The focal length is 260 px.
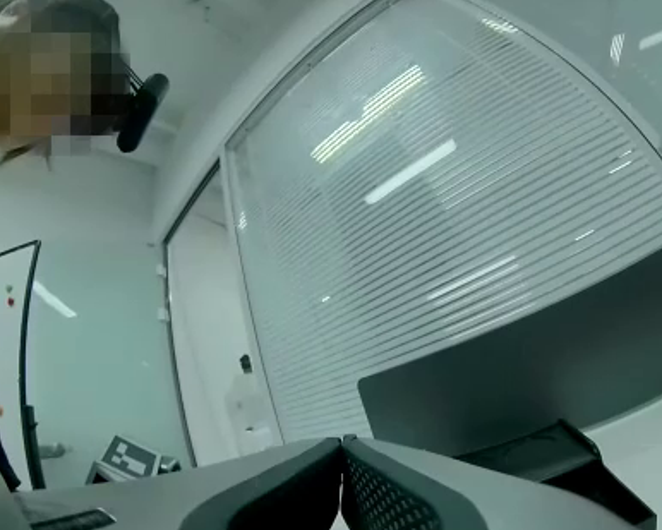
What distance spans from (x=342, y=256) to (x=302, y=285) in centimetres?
16.2

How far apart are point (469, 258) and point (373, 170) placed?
372 mm

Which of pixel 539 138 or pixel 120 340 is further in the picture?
pixel 120 340

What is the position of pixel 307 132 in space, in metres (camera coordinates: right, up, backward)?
(-0.089, 0.504, -0.957)

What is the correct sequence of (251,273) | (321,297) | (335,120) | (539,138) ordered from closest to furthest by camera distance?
(539,138) < (321,297) < (335,120) < (251,273)

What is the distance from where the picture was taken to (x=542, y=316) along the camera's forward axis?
0.373 metres

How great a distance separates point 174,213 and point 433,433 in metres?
1.878

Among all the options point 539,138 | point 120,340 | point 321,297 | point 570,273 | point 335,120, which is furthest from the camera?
point 120,340

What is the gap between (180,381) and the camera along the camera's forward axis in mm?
1349

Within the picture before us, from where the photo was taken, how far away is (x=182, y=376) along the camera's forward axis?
1374 mm

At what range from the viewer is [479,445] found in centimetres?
37.9

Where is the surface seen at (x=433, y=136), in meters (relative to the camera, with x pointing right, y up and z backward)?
(0.262, 0.345, -0.636)

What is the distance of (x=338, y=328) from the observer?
2.232 feet

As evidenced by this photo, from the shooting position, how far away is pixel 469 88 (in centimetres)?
59.5

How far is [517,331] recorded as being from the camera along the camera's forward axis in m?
0.394

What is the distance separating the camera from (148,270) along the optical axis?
160.4 centimetres

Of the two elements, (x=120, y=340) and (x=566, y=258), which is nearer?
(x=566, y=258)

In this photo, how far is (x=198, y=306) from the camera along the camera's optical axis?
1737 mm

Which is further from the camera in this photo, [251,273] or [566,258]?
[251,273]

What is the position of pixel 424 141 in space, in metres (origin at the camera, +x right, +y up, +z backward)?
(0.242, 0.334, -0.648)

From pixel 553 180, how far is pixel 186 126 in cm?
243.6

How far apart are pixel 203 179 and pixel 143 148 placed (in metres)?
1.320

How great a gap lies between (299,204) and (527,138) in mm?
684
